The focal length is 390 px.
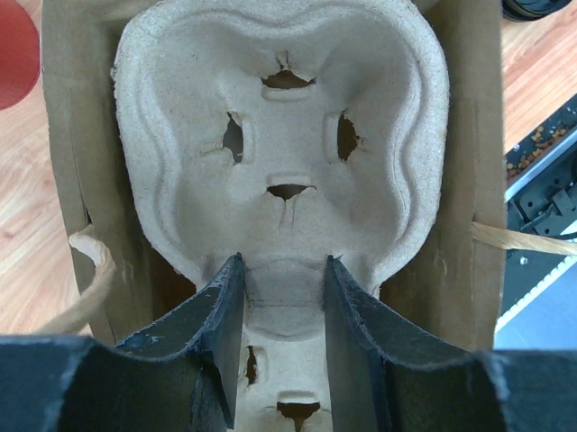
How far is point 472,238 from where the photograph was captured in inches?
5.28

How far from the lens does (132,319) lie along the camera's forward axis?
141 mm

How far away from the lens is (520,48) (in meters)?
0.407

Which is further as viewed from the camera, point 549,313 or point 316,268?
point 549,313

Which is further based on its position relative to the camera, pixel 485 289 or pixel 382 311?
pixel 485 289

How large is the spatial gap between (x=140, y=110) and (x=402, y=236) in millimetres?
93

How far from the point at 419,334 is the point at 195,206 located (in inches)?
3.63

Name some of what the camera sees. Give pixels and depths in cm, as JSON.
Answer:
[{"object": "carrier", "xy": [279, 135], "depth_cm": 15.2}]

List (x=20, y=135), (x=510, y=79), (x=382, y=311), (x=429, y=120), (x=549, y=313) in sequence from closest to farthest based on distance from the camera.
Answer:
(x=382, y=311) → (x=429, y=120) → (x=20, y=135) → (x=510, y=79) → (x=549, y=313)

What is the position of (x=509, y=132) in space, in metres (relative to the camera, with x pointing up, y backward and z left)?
(0.090, -0.419, -0.239)

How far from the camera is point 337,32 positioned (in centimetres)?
11.7

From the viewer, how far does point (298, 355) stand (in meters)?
0.165

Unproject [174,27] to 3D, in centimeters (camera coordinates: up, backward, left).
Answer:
(5.5, -11.3, 3.3)

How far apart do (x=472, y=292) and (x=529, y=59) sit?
1.267 feet

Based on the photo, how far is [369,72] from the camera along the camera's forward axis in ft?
0.414

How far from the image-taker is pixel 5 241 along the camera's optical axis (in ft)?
1.149

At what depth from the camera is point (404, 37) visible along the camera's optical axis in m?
0.111
